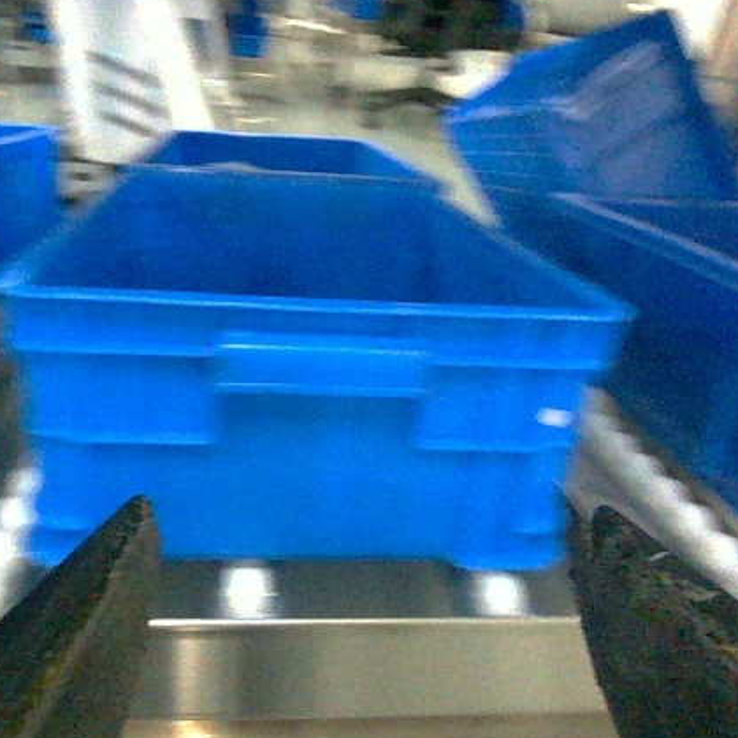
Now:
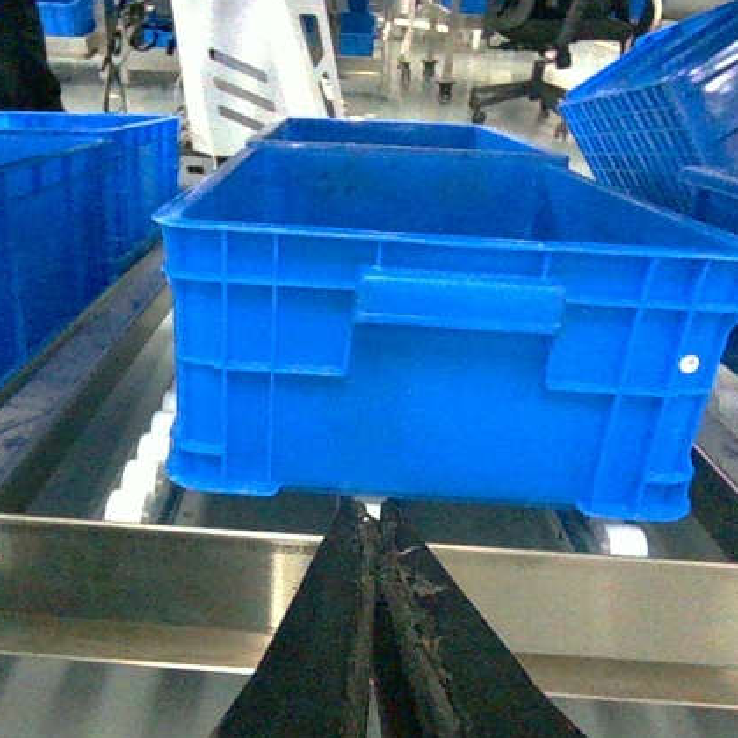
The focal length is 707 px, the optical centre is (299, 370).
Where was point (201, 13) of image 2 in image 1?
[82, 13]
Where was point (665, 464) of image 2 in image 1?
[530, 514]
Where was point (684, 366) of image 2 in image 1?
[548, 420]
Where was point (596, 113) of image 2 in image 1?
[475, 133]
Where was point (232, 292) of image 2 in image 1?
[85, 362]
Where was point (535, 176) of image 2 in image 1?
[414, 205]
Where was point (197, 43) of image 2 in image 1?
[79, 44]
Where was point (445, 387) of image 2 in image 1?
[315, 450]
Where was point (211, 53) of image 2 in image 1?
[94, 56]
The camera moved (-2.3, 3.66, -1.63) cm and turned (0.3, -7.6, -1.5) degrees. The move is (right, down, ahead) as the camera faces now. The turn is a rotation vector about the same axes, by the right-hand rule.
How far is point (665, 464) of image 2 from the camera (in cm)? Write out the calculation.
In image 1: (530, 514)
Lens distortion: small
Corrected for the turn = (530, 514) rotated by (-0.3, 7.6, 1.5) degrees = (635, 533)
Shift in y = 533 - 464 = 69 px
Pixels from centre = 533 - 370 = 163 px
Depth = (focal length * move down - pixels from centre * move ahead) / shift = (707 * 3.66 - 163 * (-1.63)) / 69 = (2587.62 - (-265.69)) / 69 = 2853.31 / 69 = 41.4 cm
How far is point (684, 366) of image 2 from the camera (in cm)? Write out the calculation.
In image 1: (548, 420)
Lens distortion: small
Corrected for the turn = (548, 420) rotated by (-0.3, 7.6, 1.5) degrees = (658, 435)
Shift in y = 435 - 366 = 69 px
Pixels from centre = 435 - 370 = 65 px
Depth = (focal length * move down - pixels from centre * move ahead) / shift = (707 * 3.66 - 65 * (-1.63)) / 69 = (2587.62 - (-105.95)) / 69 = 2693.57 / 69 = 39.0 cm
